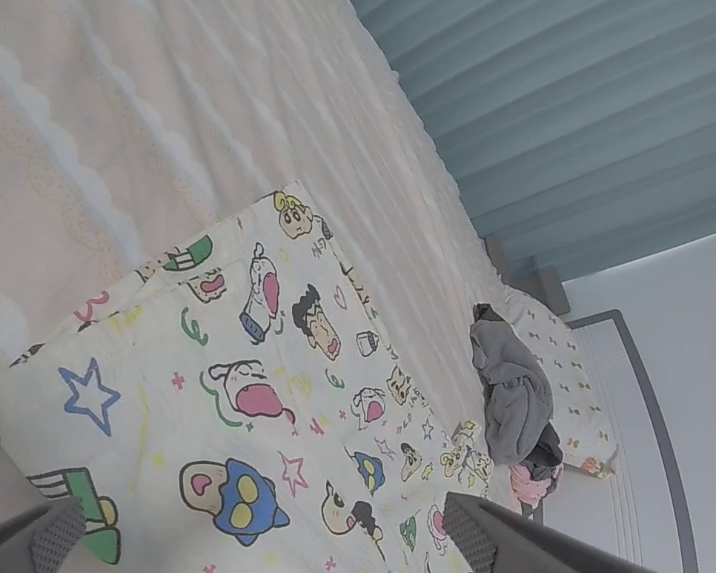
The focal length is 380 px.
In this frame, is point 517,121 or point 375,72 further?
point 517,121

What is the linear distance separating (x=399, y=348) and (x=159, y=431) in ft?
1.05

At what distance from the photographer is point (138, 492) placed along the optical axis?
0.12 m

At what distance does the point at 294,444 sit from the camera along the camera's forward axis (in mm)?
210

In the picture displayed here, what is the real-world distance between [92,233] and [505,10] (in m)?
1.61

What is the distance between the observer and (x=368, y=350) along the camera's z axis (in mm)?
357

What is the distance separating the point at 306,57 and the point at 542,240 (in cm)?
165.5

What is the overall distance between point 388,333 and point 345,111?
0.35m

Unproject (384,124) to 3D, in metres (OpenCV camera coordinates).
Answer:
(0.060, -0.317, 0.743)

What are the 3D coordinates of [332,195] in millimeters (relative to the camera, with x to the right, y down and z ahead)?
(-25, -97, 409)

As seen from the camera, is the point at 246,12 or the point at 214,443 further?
the point at 246,12

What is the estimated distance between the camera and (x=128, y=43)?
0.21m

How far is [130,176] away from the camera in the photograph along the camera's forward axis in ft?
0.60

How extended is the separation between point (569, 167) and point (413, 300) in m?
1.42

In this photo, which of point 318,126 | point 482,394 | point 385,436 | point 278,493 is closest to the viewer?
point 278,493

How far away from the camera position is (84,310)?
0.14 m

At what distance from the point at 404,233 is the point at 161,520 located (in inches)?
20.80

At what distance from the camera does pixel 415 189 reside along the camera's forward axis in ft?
2.44

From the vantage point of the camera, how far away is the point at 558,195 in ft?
5.49

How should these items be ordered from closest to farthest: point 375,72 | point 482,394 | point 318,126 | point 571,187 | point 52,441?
point 52,441
point 318,126
point 482,394
point 375,72
point 571,187

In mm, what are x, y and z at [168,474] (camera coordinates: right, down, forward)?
(-74, 77, 132)

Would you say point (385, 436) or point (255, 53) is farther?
point (255, 53)

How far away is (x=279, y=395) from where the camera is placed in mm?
215
